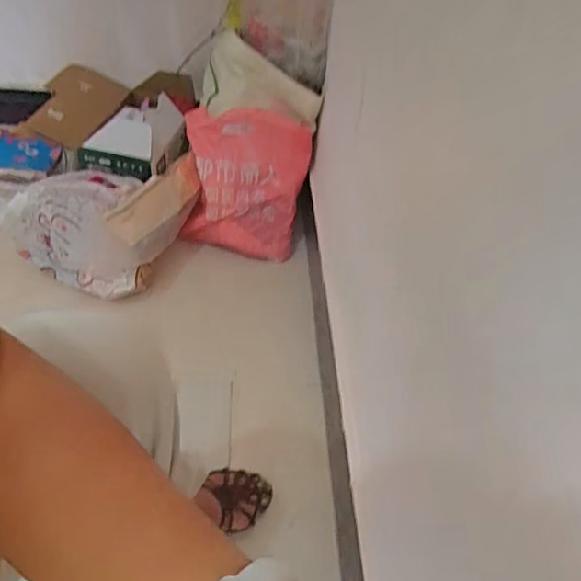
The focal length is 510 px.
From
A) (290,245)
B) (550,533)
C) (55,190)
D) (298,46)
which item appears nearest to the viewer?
(550,533)

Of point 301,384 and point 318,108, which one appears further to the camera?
point 318,108

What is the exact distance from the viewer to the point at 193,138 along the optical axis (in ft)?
3.256

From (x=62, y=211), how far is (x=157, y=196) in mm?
170

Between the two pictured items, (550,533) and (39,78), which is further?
(39,78)

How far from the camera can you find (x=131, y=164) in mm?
996

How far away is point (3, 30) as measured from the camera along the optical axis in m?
1.024

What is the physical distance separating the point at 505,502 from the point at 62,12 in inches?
42.42

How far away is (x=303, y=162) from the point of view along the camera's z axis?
1068mm

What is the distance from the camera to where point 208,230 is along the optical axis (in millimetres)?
1039

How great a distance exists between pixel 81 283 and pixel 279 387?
16.19 inches

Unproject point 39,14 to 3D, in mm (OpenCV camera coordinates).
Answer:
(-483, -528, 983)

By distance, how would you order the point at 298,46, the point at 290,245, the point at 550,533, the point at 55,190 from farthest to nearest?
the point at 290,245 > the point at 298,46 > the point at 55,190 > the point at 550,533

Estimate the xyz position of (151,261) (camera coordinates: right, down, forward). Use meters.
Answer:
(-0.256, -0.053, 0.922)

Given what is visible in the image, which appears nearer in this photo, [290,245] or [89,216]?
[89,216]

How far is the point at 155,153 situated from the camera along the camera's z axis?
41.97 inches

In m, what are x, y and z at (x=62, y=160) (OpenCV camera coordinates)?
(-0.513, -0.292, 1.136)

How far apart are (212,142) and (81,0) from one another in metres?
0.335

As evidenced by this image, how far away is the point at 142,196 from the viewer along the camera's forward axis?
0.928 meters

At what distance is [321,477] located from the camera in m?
0.757

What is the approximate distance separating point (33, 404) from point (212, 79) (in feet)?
3.056

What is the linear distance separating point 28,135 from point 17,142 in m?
0.037

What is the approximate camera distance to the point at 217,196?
97.1 centimetres
